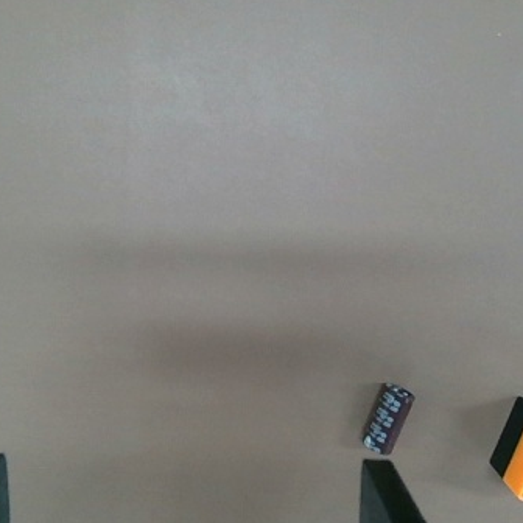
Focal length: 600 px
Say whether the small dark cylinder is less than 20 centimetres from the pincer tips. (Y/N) N
